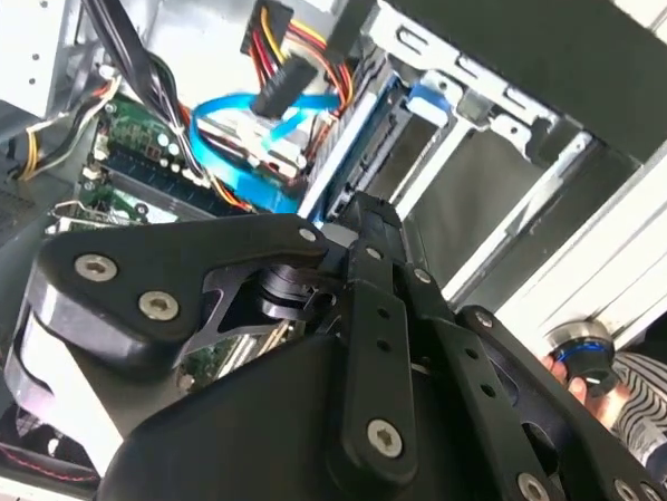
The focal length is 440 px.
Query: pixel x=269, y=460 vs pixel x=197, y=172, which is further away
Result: Pixel x=197, y=172 is further.
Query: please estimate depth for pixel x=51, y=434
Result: That's 34.1 centimeters.
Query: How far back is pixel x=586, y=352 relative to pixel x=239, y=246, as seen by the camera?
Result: Roughly 32.8 centimeters farther from the camera.
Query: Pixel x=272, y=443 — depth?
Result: It's about 6.3 centimeters away.
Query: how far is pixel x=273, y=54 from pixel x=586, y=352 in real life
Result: Estimated: 40.9 centimeters.
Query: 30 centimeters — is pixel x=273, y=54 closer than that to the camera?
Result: yes
